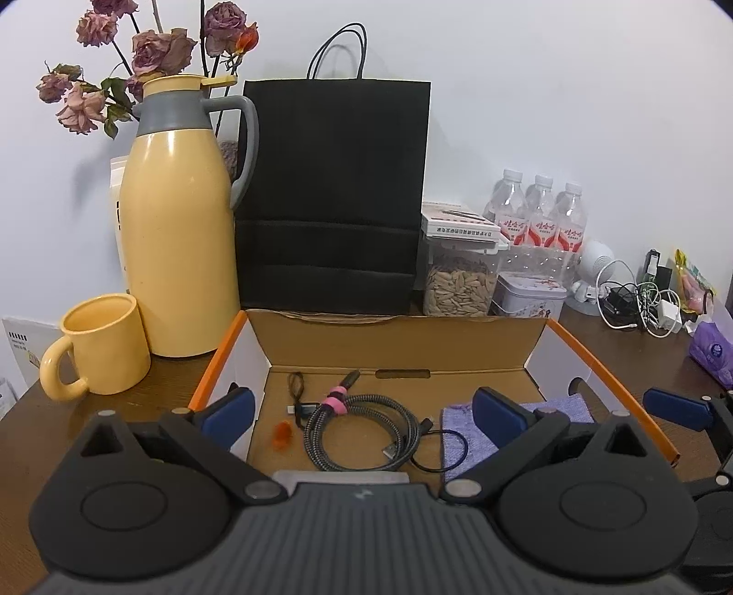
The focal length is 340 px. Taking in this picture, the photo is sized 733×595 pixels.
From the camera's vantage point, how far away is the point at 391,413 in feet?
0.974

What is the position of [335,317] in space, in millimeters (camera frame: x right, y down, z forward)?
(-27, 12, 326)

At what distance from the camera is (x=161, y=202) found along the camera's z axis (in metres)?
0.284

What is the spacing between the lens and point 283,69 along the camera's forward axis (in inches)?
17.43

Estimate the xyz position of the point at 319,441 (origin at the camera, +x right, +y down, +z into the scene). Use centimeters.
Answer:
(-3.5, 10.6, 25.1)

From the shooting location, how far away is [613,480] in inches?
1.99

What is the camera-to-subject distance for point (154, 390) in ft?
0.969

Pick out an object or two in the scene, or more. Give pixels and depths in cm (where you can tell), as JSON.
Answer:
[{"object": "braided cable", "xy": [361, 430]}, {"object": "cardboard box", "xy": [398, 341], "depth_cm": 33.9}]

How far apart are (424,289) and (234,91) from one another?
44.3cm

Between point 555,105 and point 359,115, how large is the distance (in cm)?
36.4

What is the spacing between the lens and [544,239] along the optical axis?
0.509 meters

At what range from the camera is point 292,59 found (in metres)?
0.436

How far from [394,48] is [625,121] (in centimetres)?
46.7

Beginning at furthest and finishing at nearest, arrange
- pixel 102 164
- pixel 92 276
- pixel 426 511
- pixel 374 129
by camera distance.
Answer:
pixel 92 276 → pixel 102 164 → pixel 374 129 → pixel 426 511

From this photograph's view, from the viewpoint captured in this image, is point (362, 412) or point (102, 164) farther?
point (102, 164)

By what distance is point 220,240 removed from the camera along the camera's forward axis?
344 millimetres

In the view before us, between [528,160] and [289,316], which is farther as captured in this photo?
[528,160]

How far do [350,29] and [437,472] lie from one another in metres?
0.601
